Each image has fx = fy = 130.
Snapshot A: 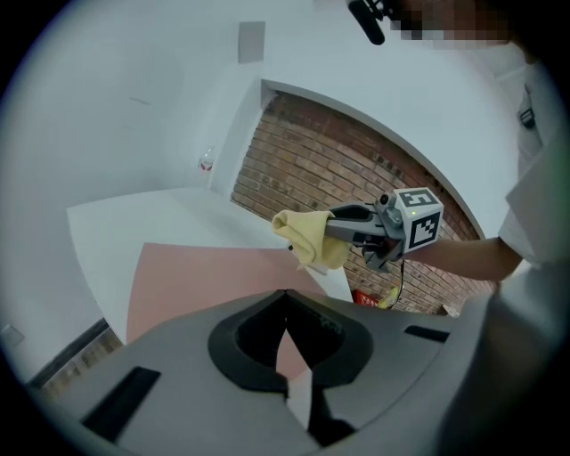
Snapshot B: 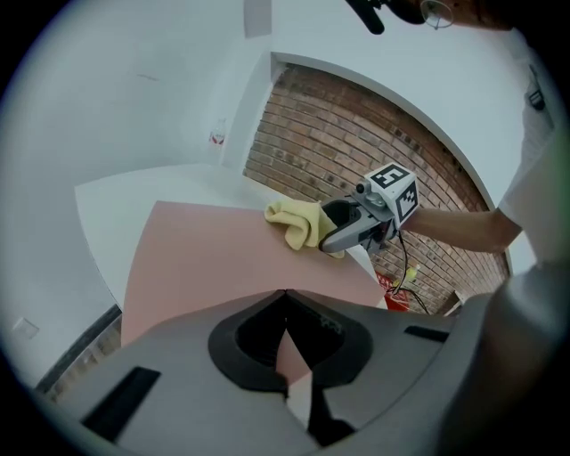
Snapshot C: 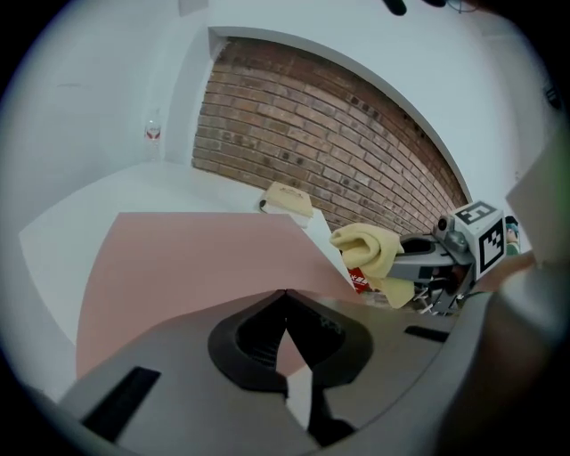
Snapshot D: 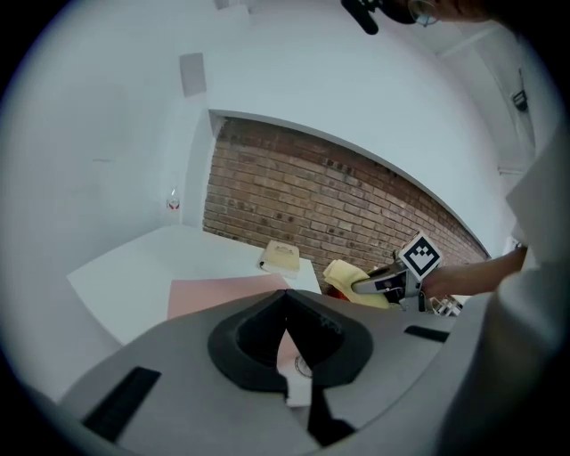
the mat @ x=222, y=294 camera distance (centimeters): 29.1
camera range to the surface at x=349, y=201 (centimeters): 84.1
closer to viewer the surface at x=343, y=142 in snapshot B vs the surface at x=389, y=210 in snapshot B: surface at x=389, y=210 in snapshot B
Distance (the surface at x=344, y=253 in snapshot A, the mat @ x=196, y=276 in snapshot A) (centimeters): 24.8
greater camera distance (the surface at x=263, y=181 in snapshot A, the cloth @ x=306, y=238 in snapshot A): surface at x=263, y=181 in snapshot A
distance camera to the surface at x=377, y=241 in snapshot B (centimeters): 20.9
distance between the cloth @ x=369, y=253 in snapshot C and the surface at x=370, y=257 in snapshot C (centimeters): 0.5
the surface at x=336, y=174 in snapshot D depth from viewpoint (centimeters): 79.6
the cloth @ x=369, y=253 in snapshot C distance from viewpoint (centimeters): 14.8
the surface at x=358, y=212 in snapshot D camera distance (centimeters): 86.1
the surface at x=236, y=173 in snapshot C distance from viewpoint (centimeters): 69.1
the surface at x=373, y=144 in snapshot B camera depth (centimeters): 57.2
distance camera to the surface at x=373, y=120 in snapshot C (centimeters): 52.7
